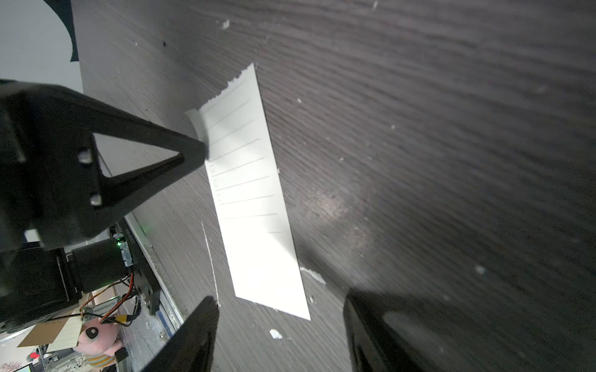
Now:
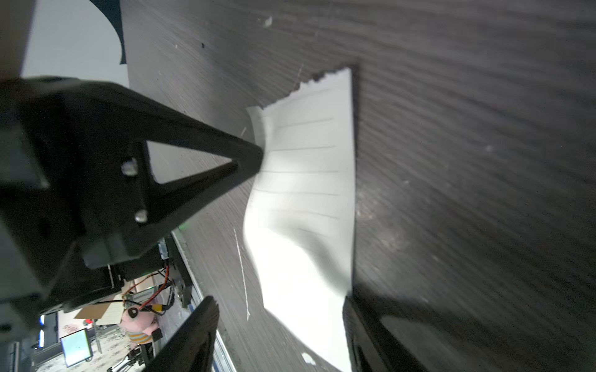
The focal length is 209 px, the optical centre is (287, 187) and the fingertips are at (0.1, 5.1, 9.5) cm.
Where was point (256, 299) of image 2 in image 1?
[227, 289]
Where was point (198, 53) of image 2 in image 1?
[160, 51]
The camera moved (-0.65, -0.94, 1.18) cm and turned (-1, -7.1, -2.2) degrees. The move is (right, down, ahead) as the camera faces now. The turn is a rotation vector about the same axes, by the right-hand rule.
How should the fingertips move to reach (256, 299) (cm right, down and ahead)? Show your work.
Same point in image 1: (227, 289)
Lens distortion: small
Corrected for the turn = (227, 289) rotated by (1, 7.1, 2.2) degrees = (251, 280)
Disparity in y = 280 - 299 = -19 px
Pixels from centre = 280 - 187 = 93 px
Depth = (focal length * move down - pixels from centre * move ahead) / disparity = (209 * (-0.94) - 93 * 1.18) / (-19) = (-196.46 - 109.74) / (-19) = -306.2 / (-19) = 16.1 cm
Right of the camera ~ -2.3 cm
Down from the camera ~ 8.1 cm
Offset = (right, down, depth) - fingertips = (-2.3, 8.1, 16.1) - (0.1, 5.1, 9.5) = (-2.4, 3.0, 6.6) cm
Would closing now pinch that exact spot? no
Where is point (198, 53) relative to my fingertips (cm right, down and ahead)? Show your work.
Same point in image 1: (160, 51)
Lens distortion: small
Corrected for the turn = (160, 51) rotated by (1, 7.1, 2.2) degrees = (197, 50)
Disparity in y = 50 - 53 = -3 px, too small to triangulate
Depth by eye ~ 16.3 cm
Right of the camera ~ -6.9 cm
Down from the camera ~ -9.8 cm
Offset = (right, down, depth) - fingertips = (-6.9, -9.8, 16.3) - (0.1, 5.1, 9.5) = (-7.0, -14.9, 6.8) cm
Would closing now pinch that exact spot? no
